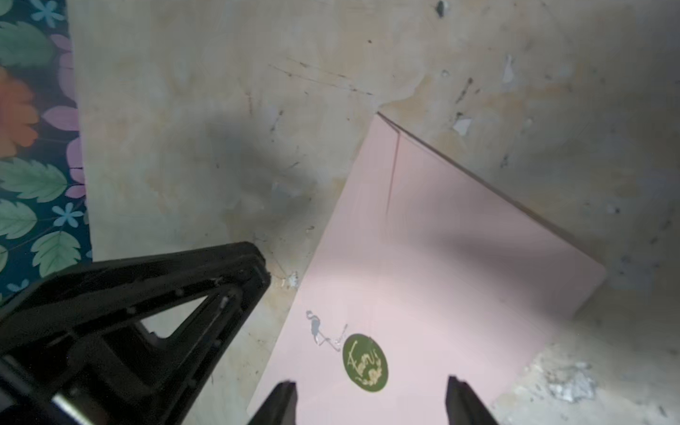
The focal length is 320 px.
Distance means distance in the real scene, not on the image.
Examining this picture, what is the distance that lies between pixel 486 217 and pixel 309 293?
0.110 meters

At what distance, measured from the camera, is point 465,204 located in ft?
0.422

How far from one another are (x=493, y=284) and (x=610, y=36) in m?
0.088

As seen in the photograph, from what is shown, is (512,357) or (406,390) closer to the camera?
(512,357)

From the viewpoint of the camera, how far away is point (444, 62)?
0.131m

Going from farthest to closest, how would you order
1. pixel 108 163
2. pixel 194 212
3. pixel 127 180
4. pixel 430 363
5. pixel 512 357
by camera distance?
1. pixel 108 163
2. pixel 127 180
3. pixel 194 212
4. pixel 430 363
5. pixel 512 357

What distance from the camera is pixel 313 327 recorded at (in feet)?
0.624

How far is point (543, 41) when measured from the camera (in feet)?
0.357

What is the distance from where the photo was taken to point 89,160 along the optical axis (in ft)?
1.374

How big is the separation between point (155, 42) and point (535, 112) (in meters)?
0.305

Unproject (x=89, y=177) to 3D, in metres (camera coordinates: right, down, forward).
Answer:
(-0.313, -0.040, 0.424)

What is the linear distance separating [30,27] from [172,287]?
0.515 m

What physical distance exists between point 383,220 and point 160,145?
237 millimetres

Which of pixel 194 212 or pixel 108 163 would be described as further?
pixel 108 163

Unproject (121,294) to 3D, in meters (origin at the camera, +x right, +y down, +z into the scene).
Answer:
(-0.071, 0.025, 0.109)

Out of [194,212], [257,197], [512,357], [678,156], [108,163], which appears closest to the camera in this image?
[678,156]

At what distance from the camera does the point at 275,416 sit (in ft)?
0.285

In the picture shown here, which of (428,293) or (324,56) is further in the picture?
(324,56)

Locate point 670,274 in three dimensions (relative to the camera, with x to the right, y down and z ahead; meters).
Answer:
(0.103, 0.018, 0.091)

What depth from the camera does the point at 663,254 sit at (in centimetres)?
9.2

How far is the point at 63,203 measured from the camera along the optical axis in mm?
477

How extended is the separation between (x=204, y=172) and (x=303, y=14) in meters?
0.135

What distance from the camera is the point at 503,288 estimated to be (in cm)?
12.2
